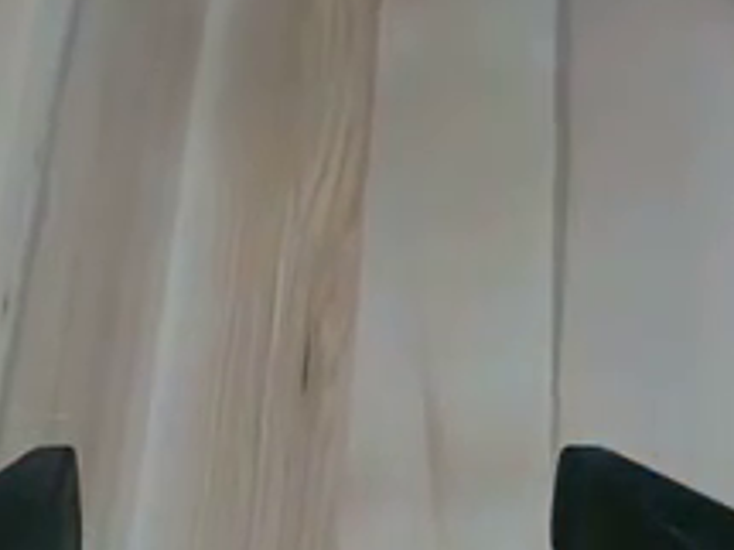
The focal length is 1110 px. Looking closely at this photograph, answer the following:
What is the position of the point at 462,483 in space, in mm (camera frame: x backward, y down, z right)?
(-239, 44, 19)

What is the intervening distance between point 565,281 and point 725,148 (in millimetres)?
53

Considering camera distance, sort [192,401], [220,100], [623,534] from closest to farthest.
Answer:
[623,534] < [192,401] < [220,100]

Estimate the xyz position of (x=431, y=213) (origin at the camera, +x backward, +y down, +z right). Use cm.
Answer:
(-26.4, -1.4, 1.4)

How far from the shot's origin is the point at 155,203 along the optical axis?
260 millimetres

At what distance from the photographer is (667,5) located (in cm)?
29.1

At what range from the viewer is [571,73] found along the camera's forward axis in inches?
11.06

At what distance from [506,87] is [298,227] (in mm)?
63

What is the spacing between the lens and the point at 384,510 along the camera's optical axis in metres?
0.236

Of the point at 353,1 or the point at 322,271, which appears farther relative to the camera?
the point at 353,1

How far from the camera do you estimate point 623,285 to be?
0.260m

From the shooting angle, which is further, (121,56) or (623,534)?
(121,56)

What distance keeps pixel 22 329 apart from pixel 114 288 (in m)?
0.023

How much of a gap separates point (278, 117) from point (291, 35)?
2.4 centimetres

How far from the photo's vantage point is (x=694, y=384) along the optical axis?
0.252 m

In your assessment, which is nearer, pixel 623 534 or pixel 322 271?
pixel 623 534

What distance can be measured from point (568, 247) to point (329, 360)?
61 millimetres

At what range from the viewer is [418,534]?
234 millimetres

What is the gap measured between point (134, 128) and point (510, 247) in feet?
0.309

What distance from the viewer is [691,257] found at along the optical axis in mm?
264

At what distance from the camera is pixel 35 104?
0.268 metres

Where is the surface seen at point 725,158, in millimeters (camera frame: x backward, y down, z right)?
(-274, -27, 83)

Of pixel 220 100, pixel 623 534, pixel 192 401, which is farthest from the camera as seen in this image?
pixel 220 100
